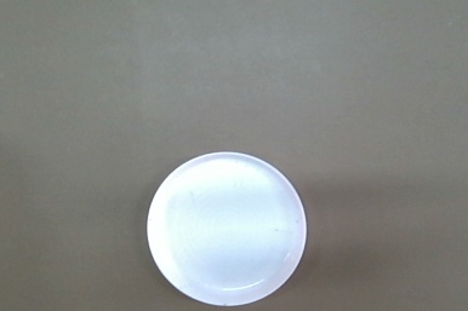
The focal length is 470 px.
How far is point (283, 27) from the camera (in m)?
0.519
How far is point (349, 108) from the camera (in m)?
0.536
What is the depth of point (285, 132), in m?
0.542
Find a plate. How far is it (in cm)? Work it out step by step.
Position in the image: (228, 228)
Edge pixels: (147, 229), (306, 229)
Apparent size = 306 - 147 = 159 px
Real size ≈ 18.6 cm
Distance from the camera = focal length * real size / apparent size = 470 * 18.6 / 159 = 55.0 cm
